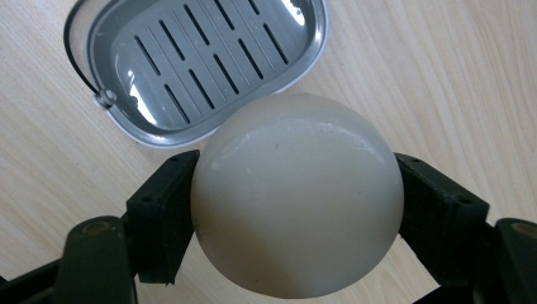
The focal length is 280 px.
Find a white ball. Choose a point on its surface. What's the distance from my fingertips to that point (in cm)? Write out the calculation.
Where the fingertips would meet: pixel (289, 173), depth ≈ 11.2 cm
White ball: pixel (296, 183), depth ≈ 7.6 cm
Forward = object depth − fingertip depth = 7.6 − 11.2 = -3.6 cm
Right of the fingertips ≈ -0.1 cm
Down from the fingertips ≈ 0.0 cm
Straight-line distance = √(forward² + right² + down²) = √((-3.6)² + (-0.1)² + 0.0²) = 3.6 cm
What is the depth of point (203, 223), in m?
0.083
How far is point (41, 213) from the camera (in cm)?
20.3
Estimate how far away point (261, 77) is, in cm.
19.4
